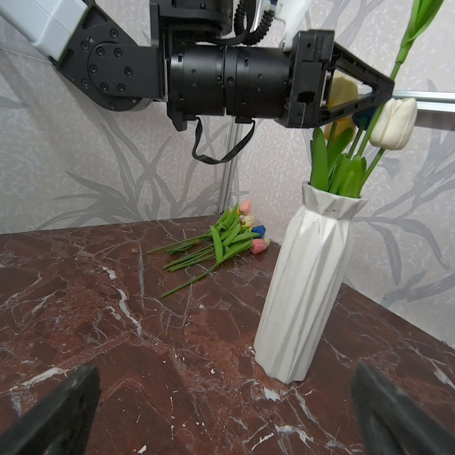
From the camera's point of view, which is nearer: the white vase @ [316, 250] or the pink tulip @ [245, 207]? The white vase.
Quick check: how far is the white vase @ [316, 250] from the pink tulip @ [245, 207]? Roughly is fine. 48 centimetres.
With the gripper opened to 3 centimetres, will the white vase @ [316, 250] fit between the fingers? No.
What's the biggest dimension of the white vase @ [316, 250]? Roughly is fine. 24 centimetres.
